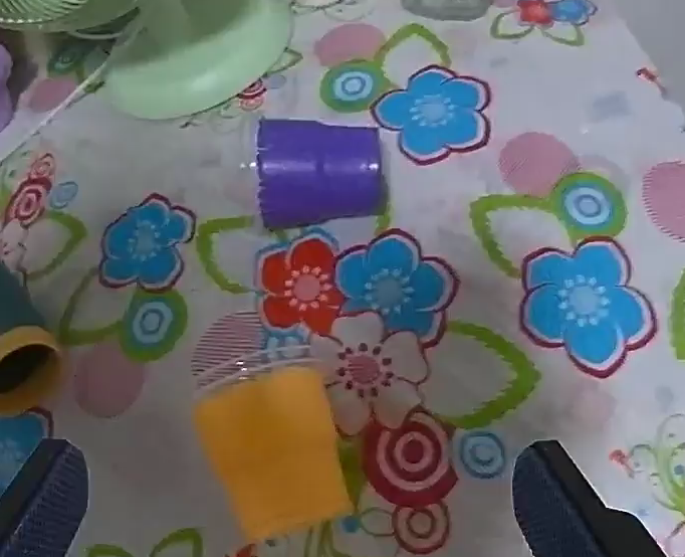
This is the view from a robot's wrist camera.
Estimate the camera's range to point 324,272.
37.8 centimeters

Point 576,6 — depth?
45.8 centimeters

Let me know the depth of point 532,212.
37.0 centimeters

